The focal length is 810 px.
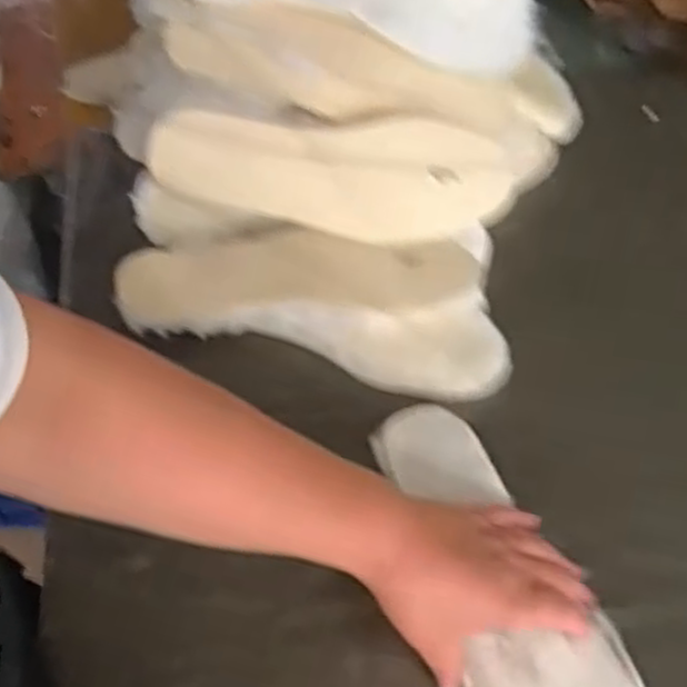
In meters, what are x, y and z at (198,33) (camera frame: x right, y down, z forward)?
(-0.113, -0.239, 0.635)

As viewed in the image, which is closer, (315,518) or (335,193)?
(315,518)

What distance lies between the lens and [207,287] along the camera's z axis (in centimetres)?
62.0

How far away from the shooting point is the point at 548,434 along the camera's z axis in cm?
58.8

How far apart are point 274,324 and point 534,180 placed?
0.911ft

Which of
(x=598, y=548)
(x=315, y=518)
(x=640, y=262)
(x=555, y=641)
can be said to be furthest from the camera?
(x=640, y=262)

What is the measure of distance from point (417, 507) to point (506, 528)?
2.78 inches

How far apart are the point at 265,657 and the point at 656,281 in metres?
0.42

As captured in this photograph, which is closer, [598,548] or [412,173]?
[598,548]

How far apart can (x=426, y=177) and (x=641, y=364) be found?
0.21 meters

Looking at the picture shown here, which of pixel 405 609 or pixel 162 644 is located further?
pixel 162 644

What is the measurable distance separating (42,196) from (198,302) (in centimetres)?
30.5

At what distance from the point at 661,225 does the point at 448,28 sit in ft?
0.84

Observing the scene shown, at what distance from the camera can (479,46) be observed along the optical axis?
62.4 centimetres

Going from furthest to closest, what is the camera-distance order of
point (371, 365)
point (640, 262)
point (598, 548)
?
point (640, 262), point (371, 365), point (598, 548)

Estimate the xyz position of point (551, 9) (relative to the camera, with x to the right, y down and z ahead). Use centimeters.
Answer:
(22.3, -36.0, 92.2)

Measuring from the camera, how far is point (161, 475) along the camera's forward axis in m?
0.41

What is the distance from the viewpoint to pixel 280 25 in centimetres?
61.4

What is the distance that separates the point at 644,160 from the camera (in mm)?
767

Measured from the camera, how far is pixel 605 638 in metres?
0.51

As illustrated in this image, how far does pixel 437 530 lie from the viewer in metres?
0.46

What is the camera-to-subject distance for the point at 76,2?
1407 mm

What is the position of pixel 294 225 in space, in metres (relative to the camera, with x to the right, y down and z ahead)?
(-0.040, -0.093, 0.644)
